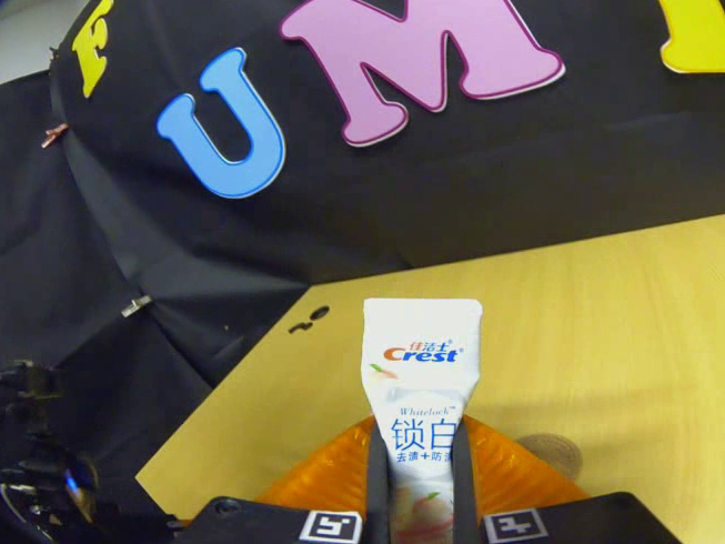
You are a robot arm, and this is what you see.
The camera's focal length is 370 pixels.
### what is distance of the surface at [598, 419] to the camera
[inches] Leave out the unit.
10.0

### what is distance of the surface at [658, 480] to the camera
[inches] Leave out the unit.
6.3

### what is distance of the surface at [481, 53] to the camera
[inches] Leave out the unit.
15.0

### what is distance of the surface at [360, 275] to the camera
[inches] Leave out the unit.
32.7

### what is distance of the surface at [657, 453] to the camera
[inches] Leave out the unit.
7.2

